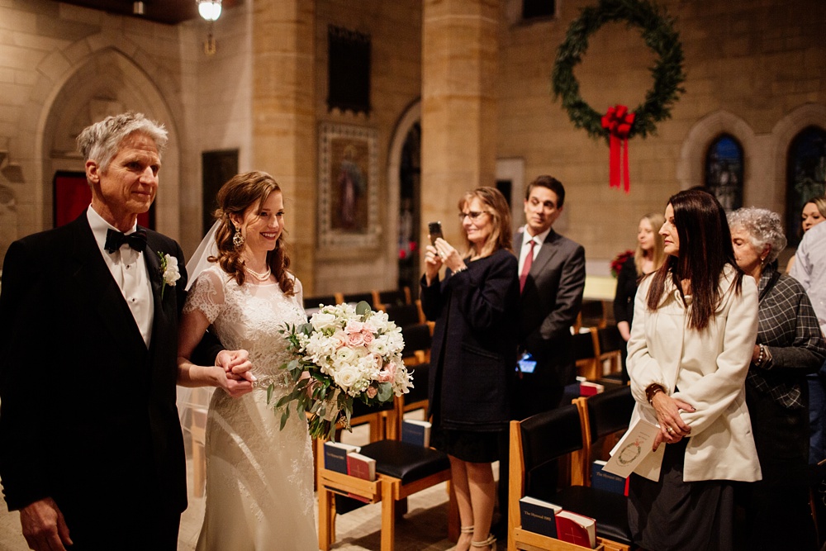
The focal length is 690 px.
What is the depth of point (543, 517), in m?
2.812
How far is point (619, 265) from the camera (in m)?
7.578
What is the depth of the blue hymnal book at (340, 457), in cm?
351.2
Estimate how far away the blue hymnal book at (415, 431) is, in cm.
381.4
